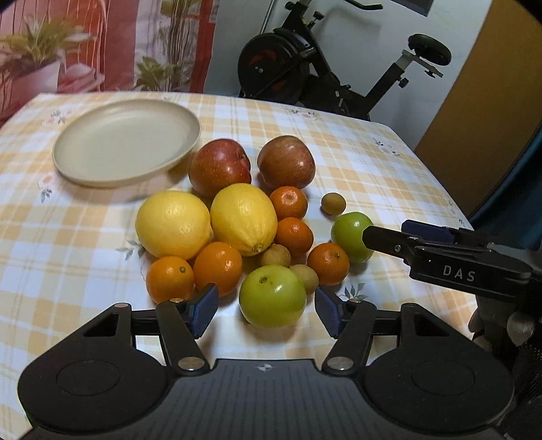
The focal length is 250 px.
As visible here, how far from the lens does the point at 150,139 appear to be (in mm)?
293

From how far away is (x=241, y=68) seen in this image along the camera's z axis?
130.2cm

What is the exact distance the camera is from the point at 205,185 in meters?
0.225

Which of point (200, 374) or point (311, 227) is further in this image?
point (311, 227)

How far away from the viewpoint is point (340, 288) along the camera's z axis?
0.226 meters

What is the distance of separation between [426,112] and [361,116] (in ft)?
1.384

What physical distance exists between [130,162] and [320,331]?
0.885 ft

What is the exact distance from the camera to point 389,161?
423 millimetres

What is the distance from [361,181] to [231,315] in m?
0.272

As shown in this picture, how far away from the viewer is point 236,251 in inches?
7.44

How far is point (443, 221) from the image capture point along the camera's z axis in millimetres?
348

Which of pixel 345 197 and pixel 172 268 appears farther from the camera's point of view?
pixel 345 197

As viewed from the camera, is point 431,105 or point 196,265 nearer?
point 196,265

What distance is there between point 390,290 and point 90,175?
1.153 ft

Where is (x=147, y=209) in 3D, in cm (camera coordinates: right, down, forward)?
(-9.0, -1.5, 17.9)

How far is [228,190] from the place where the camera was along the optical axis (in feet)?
0.672

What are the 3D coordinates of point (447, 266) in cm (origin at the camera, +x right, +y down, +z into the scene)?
(10.6, 2.2, 11.7)

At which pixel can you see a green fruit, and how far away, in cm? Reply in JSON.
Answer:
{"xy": [273, 296], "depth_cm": 14.7}
